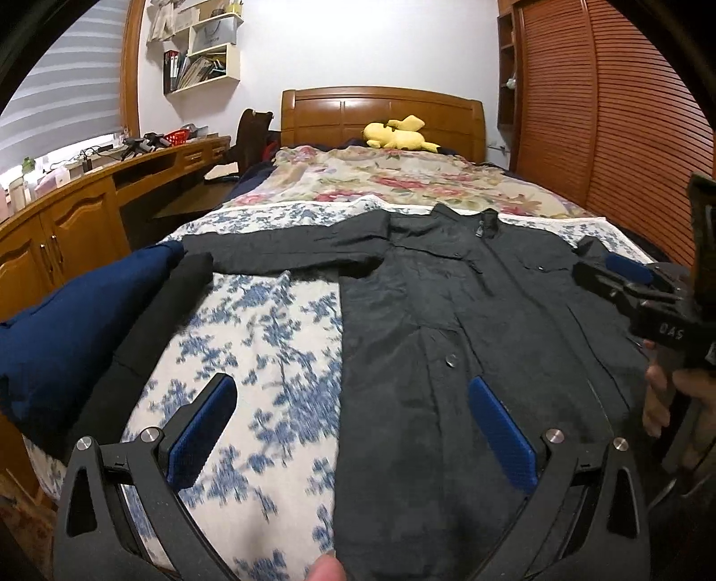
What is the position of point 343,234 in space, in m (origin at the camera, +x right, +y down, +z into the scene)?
(-0.013, -0.101, 0.417)

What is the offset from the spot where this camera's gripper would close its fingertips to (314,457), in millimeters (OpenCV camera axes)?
(-23, 63, 20)

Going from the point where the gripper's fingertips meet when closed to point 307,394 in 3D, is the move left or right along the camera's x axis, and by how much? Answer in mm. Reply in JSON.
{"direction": "left", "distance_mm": 34}

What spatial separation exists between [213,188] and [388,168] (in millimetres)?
880

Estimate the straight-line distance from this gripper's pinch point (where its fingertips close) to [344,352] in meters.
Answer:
0.098

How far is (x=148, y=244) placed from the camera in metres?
0.970

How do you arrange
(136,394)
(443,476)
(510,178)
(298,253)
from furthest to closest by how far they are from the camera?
(510,178) → (298,253) → (136,394) → (443,476)

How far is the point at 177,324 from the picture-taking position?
265 millimetres

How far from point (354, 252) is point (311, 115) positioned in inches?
62.43

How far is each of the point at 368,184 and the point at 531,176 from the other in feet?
3.500

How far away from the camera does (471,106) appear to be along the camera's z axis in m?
1.425

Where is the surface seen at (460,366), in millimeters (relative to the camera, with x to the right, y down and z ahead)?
(93, 56, 218)

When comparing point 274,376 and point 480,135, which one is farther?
point 480,135

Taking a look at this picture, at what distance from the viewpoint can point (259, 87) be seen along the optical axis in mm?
1385

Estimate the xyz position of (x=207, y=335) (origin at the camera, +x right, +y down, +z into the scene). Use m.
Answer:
(-0.152, 0.037, 0.263)

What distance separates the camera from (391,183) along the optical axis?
0.905 meters

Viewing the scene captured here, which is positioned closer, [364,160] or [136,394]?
[136,394]

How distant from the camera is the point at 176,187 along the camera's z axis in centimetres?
113.1

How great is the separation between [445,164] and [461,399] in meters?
1.414

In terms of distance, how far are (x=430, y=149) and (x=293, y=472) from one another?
5.464 ft

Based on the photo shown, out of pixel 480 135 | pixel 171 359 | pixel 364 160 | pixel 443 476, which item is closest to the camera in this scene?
pixel 443 476

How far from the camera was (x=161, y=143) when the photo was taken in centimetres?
104.7

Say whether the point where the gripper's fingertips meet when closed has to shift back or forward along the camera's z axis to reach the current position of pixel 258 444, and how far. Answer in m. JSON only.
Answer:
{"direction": "forward", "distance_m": 0.025}

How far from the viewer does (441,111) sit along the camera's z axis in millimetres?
1442

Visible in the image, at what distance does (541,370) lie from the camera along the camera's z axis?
0.204 m

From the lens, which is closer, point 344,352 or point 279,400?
point 279,400

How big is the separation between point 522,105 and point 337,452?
189.7cm
